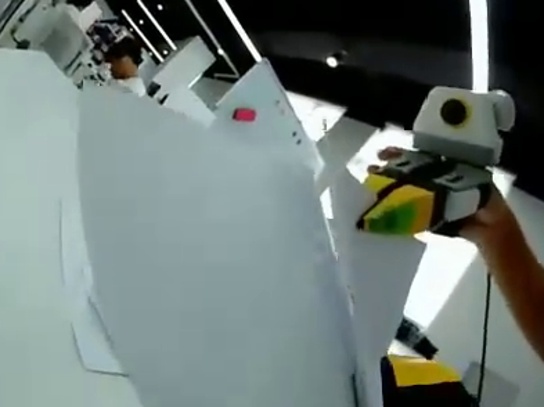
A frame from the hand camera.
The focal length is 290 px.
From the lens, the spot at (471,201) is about 0.16 meters away.
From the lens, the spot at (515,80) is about 1.55 meters away.
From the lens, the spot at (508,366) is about 1.31 meters away.
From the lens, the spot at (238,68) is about 5.14 meters away.
